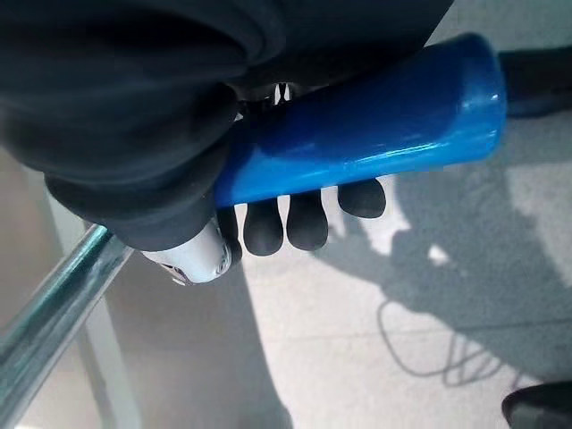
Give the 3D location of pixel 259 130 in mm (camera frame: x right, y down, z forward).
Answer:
(-4, -33, 94)

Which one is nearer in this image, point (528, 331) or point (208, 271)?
point (208, 271)

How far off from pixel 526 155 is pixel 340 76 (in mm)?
375

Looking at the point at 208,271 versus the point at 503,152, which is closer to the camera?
the point at 208,271

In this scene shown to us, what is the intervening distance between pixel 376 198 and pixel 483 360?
0.40 metres

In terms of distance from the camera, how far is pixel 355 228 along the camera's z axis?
15.15 inches

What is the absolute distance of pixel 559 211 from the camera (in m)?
0.33

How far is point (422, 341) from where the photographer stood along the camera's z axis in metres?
0.40

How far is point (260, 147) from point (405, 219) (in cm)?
33.2

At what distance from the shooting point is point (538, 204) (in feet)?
1.11

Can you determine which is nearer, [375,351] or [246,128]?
[246,128]

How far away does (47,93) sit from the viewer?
41 millimetres

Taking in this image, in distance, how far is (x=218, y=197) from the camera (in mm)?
102

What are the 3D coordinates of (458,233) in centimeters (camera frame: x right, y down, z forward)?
(24.2, 0.6, 36.6)

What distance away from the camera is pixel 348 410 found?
43.8 cm

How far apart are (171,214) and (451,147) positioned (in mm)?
78

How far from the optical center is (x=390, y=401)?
1.379 feet

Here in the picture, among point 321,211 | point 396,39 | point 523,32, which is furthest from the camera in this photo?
point 523,32

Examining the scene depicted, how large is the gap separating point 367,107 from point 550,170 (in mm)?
389

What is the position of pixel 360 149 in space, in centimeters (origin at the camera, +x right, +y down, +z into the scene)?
(2.7, -2.4, 8.5)

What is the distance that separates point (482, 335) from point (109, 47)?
482 millimetres

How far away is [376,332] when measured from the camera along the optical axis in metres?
0.41

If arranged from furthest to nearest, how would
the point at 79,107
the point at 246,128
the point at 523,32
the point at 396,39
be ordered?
the point at 523,32 → the point at 246,128 → the point at 396,39 → the point at 79,107
